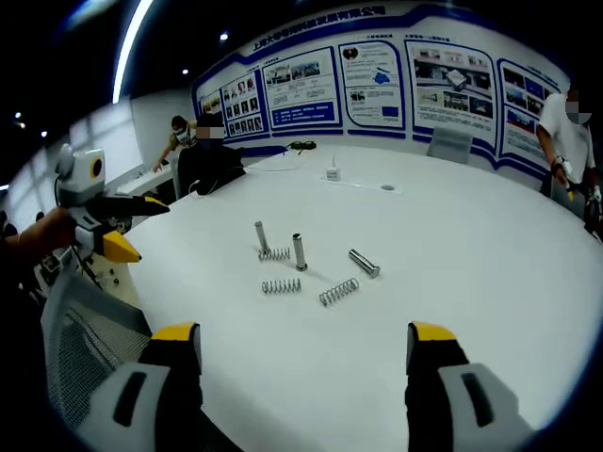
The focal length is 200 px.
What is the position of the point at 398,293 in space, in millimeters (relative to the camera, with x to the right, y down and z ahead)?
(121, 79, 229)

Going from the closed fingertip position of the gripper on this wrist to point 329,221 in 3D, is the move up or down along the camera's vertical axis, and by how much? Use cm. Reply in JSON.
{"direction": "up", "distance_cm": 8.4}

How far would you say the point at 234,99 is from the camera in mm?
2757

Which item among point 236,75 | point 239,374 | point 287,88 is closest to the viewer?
point 239,374

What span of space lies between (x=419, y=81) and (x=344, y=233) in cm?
208.9

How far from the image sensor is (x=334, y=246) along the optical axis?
330mm

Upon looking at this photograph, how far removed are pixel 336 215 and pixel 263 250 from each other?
0.576ft

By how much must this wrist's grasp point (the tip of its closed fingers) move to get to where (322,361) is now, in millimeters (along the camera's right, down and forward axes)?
(14, 69, 46)

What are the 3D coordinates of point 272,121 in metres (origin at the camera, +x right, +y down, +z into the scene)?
(-0.491, -1.694, 2.656)

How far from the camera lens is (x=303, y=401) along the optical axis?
0.135m

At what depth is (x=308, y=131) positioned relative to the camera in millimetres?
2442

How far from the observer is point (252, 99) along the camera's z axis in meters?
2.577

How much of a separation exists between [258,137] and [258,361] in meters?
3.395

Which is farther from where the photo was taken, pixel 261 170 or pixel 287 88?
pixel 287 88

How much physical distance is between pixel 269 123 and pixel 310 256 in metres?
3.006

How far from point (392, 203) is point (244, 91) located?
333.4 centimetres

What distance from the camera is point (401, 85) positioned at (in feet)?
4.698

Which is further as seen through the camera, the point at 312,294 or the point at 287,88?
the point at 287,88

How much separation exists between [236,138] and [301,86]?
1753 millimetres

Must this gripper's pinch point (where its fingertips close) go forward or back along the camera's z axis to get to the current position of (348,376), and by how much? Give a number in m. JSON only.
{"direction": "forward", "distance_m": 0.028}

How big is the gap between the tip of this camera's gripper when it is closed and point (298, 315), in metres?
0.107

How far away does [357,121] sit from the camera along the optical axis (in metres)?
1.991

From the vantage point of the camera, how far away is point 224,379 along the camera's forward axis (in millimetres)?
155

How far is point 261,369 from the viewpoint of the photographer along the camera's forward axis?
16.7 centimetres

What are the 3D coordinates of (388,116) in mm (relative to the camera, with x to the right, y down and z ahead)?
(907, -1266, 1738)

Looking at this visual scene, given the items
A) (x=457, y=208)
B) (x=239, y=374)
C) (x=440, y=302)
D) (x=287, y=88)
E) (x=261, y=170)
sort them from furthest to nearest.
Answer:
(x=287, y=88), (x=261, y=170), (x=457, y=208), (x=440, y=302), (x=239, y=374)

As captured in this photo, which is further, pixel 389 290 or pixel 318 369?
pixel 389 290
